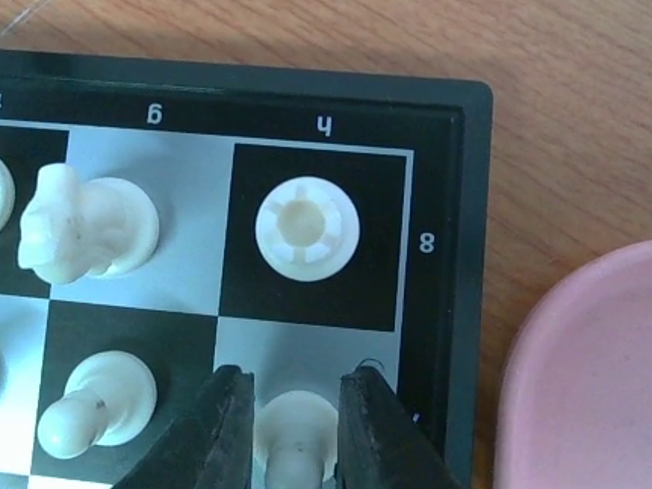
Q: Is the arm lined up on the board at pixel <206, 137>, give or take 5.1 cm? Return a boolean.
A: true
